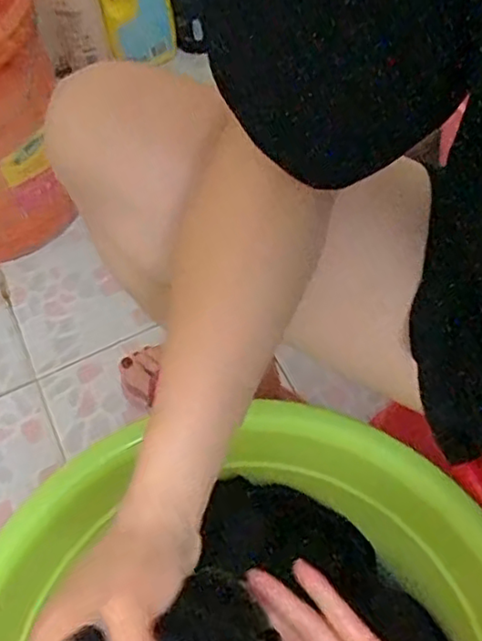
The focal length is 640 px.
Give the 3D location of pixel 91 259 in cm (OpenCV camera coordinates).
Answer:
(-22.1, -9.1, 94.5)

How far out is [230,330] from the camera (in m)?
0.38

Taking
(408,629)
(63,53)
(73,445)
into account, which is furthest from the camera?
(63,53)

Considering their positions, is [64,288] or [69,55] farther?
[69,55]

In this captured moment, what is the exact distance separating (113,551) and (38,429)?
0.52 m

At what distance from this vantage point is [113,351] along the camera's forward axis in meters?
0.86

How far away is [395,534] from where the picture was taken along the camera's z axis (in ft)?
1.98

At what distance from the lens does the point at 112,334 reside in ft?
2.89

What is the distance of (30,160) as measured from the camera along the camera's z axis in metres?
0.84

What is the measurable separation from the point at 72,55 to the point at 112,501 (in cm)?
79.7

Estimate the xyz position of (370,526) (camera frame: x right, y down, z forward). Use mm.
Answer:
(124, 198, 626)

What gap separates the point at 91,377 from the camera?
84.1 centimetres

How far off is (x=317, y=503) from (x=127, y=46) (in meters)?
0.84

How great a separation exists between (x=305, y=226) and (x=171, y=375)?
0.12 meters

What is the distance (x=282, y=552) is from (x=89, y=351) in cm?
38.7

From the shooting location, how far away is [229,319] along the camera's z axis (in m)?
0.38

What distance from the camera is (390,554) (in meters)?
0.62

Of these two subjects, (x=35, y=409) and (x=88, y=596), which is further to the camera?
(x=35, y=409)

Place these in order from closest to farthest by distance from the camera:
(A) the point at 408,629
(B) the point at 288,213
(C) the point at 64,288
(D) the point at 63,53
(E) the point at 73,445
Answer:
(B) the point at 288,213 → (A) the point at 408,629 → (E) the point at 73,445 → (C) the point at 64,288 → (D) the point at 63,53

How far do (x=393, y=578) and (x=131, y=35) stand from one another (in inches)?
36.92

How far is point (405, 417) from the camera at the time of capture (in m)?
0.56

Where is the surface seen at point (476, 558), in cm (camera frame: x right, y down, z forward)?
(19.8, 20.0, 54.9)

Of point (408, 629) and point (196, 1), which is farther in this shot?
point (196, 1)
